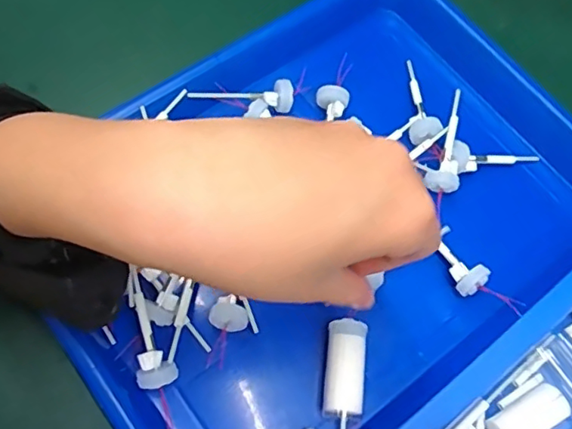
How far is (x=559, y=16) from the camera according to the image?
429 millimetres

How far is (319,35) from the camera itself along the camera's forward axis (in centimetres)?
39.2

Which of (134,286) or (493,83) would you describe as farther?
(493,83)

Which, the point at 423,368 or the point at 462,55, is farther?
the point at 462,55

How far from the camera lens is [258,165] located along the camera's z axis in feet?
0.579

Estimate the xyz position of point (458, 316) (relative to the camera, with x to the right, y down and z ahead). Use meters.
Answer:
(0.101, 0.060, 0.328)

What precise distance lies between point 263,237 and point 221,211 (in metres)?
0.017

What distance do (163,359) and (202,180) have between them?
0.483 feet

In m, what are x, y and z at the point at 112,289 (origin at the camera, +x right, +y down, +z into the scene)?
(-0.077, 0.033, 0.240)

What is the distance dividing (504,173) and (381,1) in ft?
0.488

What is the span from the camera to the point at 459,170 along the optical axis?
35.3 centimetres

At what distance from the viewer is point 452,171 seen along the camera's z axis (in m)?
0.346

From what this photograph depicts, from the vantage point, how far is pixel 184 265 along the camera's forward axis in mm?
174

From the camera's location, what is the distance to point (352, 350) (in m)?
0.293

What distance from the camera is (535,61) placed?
1.439ft

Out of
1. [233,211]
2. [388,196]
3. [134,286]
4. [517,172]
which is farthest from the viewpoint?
[517,172]

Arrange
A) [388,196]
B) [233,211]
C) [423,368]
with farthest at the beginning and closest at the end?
[423,368] → [388,196] → [233,211]

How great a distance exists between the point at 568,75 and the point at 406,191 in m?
0.321

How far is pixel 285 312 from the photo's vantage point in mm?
306

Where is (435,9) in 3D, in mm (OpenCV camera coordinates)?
(103, -142, 395)

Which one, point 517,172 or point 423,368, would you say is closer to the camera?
point 423,368

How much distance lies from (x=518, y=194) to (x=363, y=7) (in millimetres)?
169

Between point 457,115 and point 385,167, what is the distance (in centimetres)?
18.9
